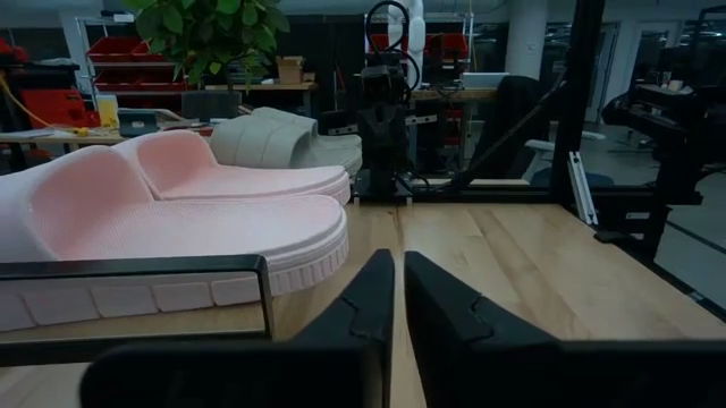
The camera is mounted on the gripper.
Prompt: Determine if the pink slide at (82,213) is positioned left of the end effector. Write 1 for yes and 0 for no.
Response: 1

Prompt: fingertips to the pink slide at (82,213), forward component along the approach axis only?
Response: 3.1 inches

